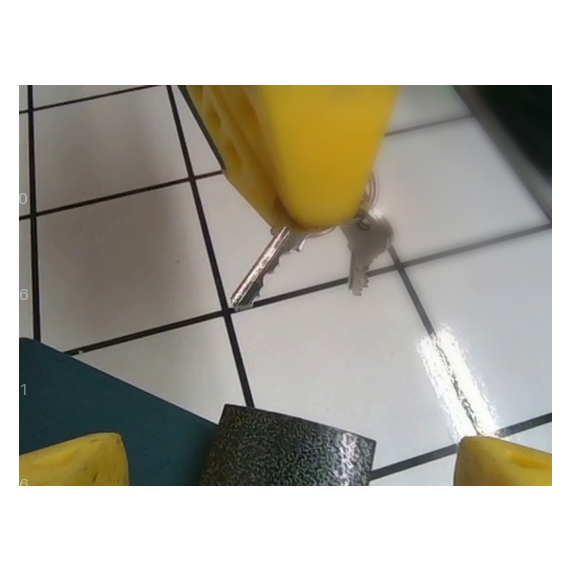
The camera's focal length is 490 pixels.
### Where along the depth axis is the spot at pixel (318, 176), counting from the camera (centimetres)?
11.0cm

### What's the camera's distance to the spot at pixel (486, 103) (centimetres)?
34.5cm

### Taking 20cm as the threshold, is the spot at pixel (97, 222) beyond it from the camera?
yes

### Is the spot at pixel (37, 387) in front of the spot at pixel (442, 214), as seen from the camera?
yes

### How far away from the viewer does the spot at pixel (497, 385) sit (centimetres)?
24.2cm

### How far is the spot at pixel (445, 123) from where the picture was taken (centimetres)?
33.5cm

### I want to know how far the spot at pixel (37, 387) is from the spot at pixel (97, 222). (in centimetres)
20.2cm

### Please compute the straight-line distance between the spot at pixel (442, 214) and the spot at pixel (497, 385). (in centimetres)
10.8cm

